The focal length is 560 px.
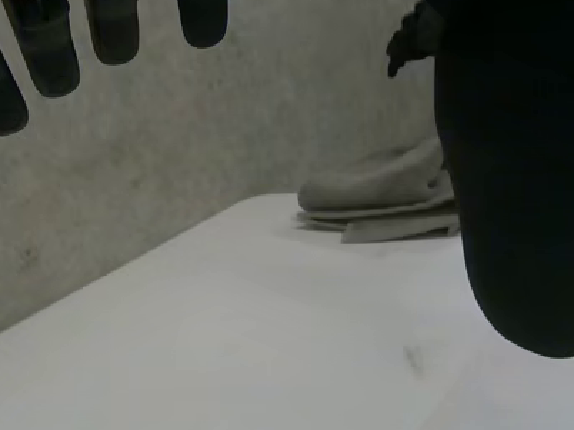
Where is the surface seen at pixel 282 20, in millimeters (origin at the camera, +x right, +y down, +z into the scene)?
(-13, -370, 1107)

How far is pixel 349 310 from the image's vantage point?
0.511m

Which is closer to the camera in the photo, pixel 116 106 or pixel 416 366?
pixel 416 366

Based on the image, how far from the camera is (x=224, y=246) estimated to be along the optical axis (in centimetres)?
77.4

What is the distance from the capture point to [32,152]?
70.4 cm

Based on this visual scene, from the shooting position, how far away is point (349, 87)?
4.253 ft

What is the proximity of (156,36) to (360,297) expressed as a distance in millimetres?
558

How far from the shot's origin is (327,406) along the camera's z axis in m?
0.384

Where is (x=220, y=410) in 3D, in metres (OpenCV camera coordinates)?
(-0.049, 0.145, 0.403)

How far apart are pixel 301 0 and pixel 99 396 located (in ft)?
3.057

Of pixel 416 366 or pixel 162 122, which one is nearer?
pixel 416 366

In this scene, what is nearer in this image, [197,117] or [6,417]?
[6,417]

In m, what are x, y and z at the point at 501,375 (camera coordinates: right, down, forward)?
(0.141, 0.107, 0.382)

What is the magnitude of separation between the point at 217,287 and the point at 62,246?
0.253m

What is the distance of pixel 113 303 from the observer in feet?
2.186

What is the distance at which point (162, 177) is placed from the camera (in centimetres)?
87.6

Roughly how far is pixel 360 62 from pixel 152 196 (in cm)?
68.0

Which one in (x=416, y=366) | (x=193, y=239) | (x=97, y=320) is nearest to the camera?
(x=416, y=366)

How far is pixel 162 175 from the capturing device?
0.876 metres

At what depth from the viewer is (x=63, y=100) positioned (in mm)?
741

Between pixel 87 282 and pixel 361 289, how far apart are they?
41.7cm

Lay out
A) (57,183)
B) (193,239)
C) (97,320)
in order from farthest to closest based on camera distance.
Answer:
(193,239) → (57,183) → (97,320)

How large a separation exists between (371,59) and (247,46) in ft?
1.426
